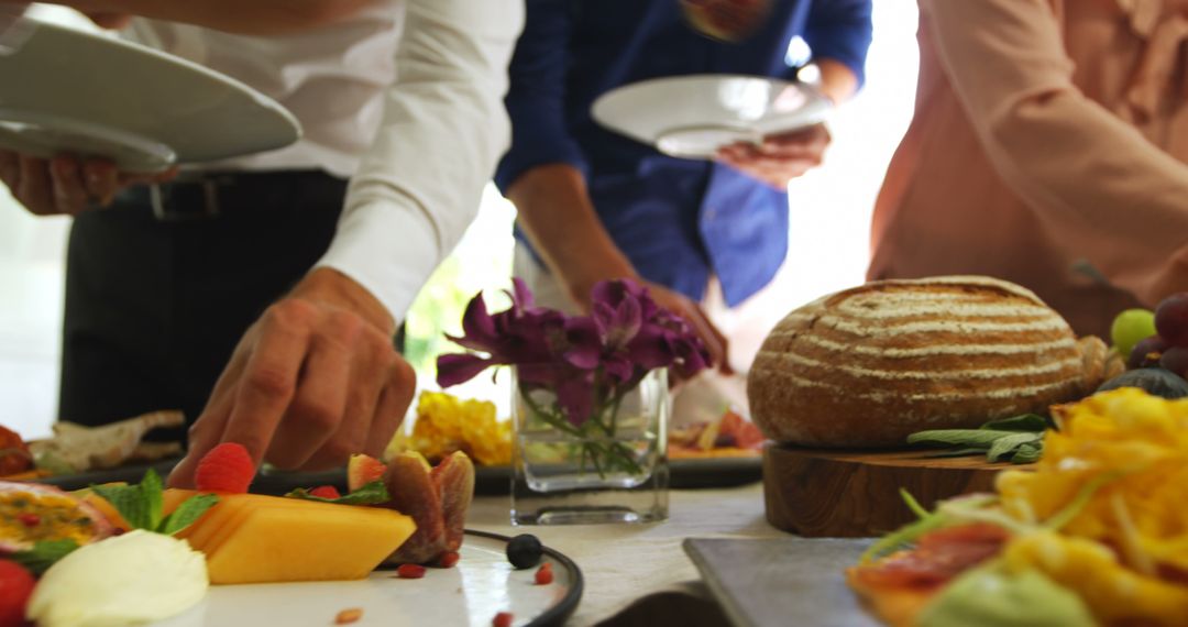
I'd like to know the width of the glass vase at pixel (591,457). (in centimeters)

9.2 cm

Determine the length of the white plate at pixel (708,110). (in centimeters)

22.3 cm

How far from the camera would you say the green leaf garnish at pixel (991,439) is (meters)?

0.923 m

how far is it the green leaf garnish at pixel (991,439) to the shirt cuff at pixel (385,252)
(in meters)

0.461 m

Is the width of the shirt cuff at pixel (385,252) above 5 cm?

yes

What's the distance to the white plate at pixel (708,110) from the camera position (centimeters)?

142.3 cm

